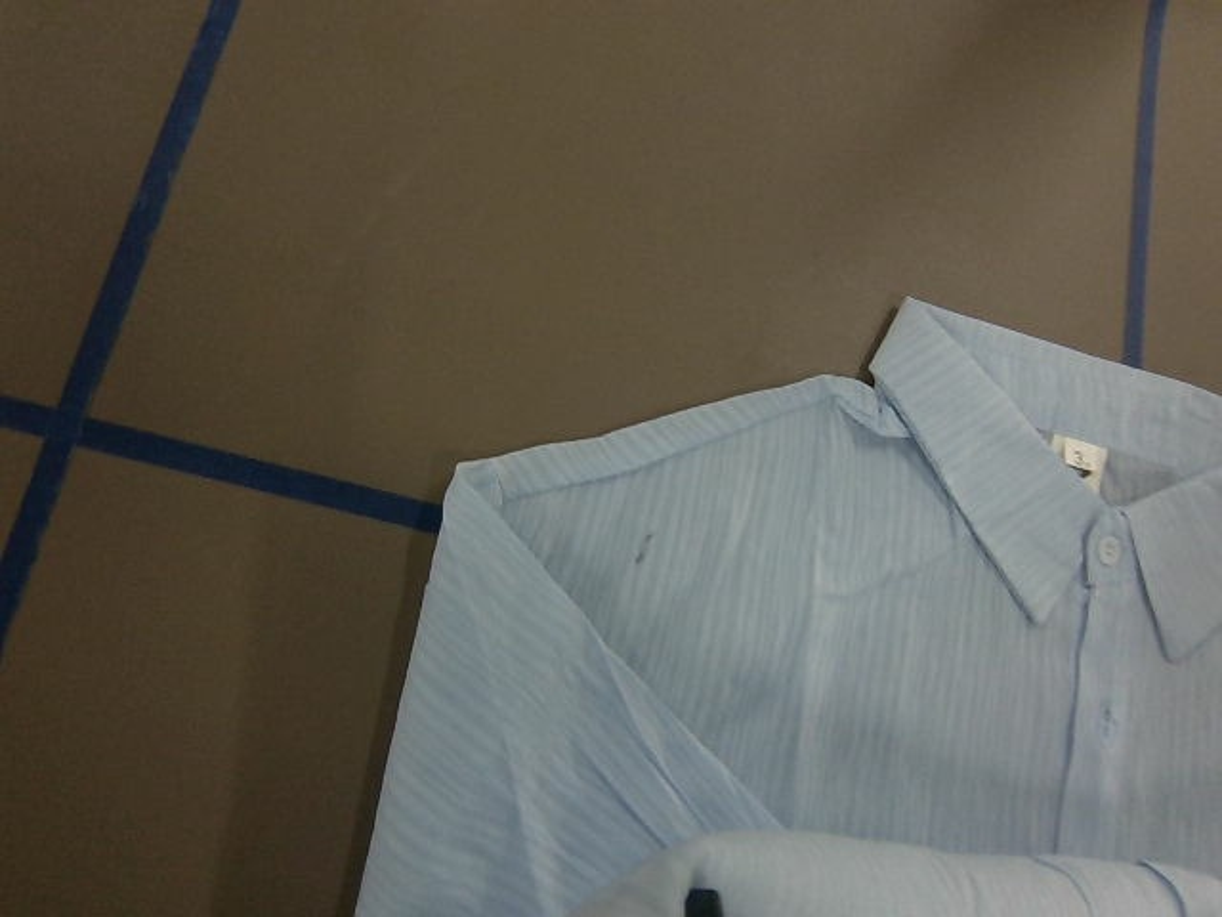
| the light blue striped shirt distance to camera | 34.5 cm. |
